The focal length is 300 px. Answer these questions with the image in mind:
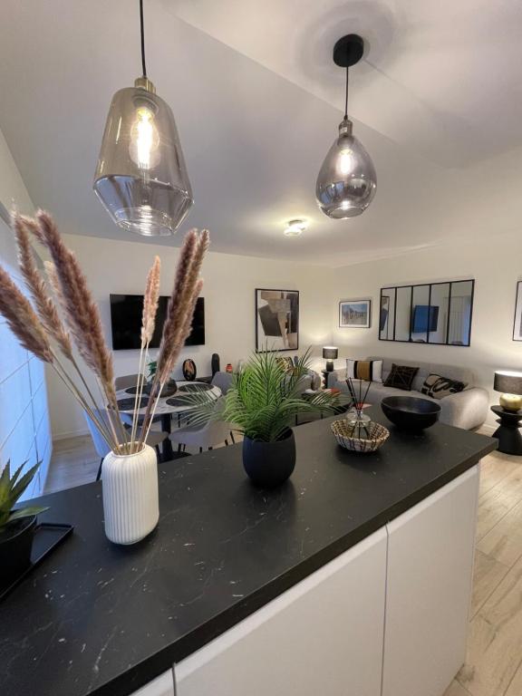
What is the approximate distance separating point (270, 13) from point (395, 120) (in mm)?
757

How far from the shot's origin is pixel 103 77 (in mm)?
1252

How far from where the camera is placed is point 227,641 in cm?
55

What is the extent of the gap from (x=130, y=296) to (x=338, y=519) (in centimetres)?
371

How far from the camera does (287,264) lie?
528 cm

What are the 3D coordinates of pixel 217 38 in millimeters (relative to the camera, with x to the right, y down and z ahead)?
(-147, -1055, 1015)

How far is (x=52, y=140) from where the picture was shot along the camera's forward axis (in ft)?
5.48

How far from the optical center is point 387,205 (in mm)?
2625

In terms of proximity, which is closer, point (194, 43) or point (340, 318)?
point (194, 43)

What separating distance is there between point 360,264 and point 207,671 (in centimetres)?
548

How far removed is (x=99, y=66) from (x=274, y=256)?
3.78 m

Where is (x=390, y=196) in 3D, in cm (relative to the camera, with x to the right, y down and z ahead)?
(105, -124, 243)

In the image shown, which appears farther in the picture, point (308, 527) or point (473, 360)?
point (473, 360)

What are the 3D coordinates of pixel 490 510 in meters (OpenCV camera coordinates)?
(1.77, 1.25, 2.29)

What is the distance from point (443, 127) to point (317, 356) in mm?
4482

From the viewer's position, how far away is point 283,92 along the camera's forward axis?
4.34 ft

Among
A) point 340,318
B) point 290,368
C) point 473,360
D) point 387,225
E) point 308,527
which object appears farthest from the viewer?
point 340,318

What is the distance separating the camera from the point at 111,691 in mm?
430

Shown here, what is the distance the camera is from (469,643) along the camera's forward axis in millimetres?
1393

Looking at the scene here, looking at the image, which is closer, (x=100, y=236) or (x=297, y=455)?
(x=297, y=455)

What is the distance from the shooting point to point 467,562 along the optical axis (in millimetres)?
1190

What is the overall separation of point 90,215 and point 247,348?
282 centimetres

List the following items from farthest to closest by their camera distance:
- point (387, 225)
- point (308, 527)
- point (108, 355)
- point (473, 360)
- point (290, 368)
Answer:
1. point (473, 360)
2. point (387, 225)
3. point (290, 368)
4. point (308, 527)
5. point (108, 355)
